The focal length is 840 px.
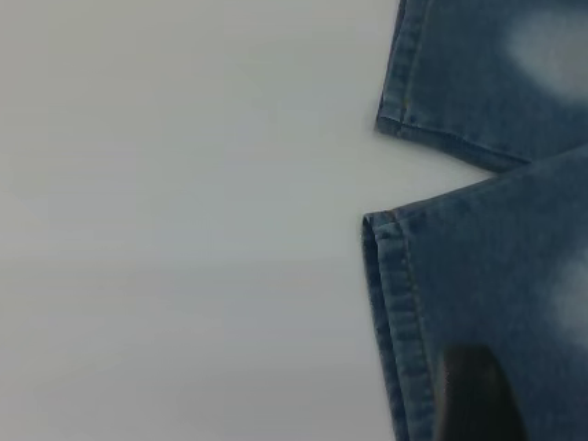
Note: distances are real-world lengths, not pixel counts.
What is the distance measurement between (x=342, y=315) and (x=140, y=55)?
0.854ft

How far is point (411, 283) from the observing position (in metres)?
0.488

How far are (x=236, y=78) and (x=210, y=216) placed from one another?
122mm

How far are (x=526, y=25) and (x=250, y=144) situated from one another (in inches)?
8.87

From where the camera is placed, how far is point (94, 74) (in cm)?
60.5

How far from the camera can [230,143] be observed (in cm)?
56.3

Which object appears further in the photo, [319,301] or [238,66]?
[238,66]

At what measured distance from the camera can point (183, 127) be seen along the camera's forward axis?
0.574 meters

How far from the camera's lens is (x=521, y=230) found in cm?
50.0

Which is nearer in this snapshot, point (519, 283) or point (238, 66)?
point (519, 283)

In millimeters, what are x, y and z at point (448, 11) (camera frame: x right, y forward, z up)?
(115, 625, 156)

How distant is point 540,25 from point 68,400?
414 mm

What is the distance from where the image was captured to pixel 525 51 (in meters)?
0.597

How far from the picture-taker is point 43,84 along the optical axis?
0.600 meters

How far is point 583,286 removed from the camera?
0.484m

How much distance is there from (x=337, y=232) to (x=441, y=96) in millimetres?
132

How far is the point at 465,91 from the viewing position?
0.575 meters

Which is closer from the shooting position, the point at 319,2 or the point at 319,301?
the point at 319,301

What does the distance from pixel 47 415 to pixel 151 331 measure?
7.0cm

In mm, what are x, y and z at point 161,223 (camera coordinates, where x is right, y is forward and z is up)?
(-82, 526, -2)

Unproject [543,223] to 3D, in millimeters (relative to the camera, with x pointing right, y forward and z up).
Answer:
(149, 501, -2)
